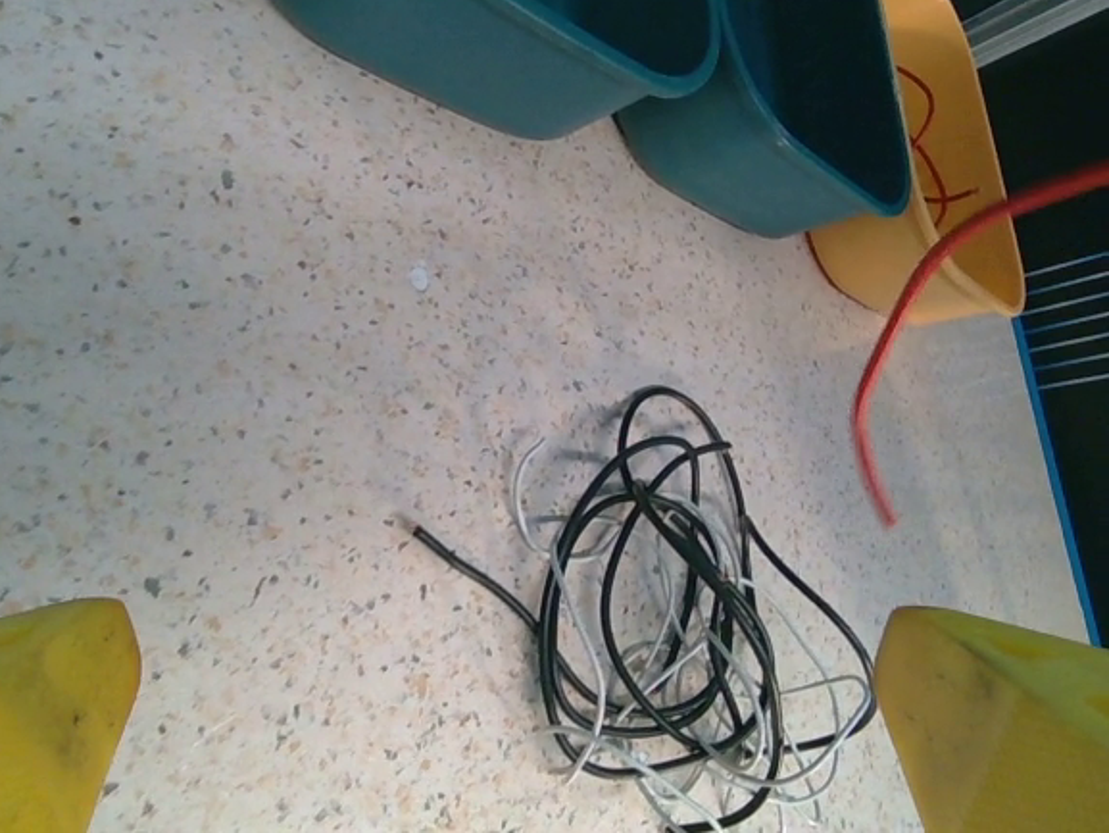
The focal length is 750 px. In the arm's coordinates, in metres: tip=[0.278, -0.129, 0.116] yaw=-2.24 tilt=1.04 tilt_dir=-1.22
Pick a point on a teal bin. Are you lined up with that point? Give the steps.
Teal bin: at (529, 20)
Spot straight below the gripper: (196, 642)
Offset right in the image ≈ 0.041 m
Offset up in the image ≈ 0.155 m
Image right, in the arm's axes = (cos(yaw), sin(yaw)) = (cos(-2.24), sin(-2.24)) = (-0.620, -0.784)
Image up, in the arm's axes = (-sin(yaw), cos(yaw)) = (0.784, -0.620)
Move = offset right × image right + offset up × image up = 0.041 × (-0.620, -0.784) + 0.155 × (0.784, -0.620) = (0.096, -0.128) m
Target = tip + move = (0.278, -0.129) + (0.096, -0.128) = (0.374, -0.257) m
Distance to move = √(0.096² + (-0.128)²) = 0.160 m
Lined up (within 0.02 m)? 0.160 ≥ 0.02, so no
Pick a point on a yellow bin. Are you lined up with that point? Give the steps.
Yellow bin: at (867, 254)
Spot straight below the gripper: (196, 642)
Offset right in the image ≈ 0.316 m
Offset up in the image ≈ 0.197 m
Image right, in the arm's axes = (cos(yaw), sin(yaw)) = (cos(-2.24), sin(-2.24)) = (-0.620, -0.784)
Image up, in the arm's axes = (-sin(yaw), cos(yaw)) = (0.784, -0.620)
Move = offset right × image right + offset up × image up = 0.316 × (-0.620, -0.784) + 0.197 × (0.784, -0.620) = (-0.041, -0.370) m
Target = tip + move = (0.278, -0.129) + (-0.041, -0.370) = (0.237, -0.499) m
Distance to move = √((-0.041)² + (-0.370)²) = 0.372 m
Lined up (within 0.02 m)? 0.372 ≥ 0.02, so no
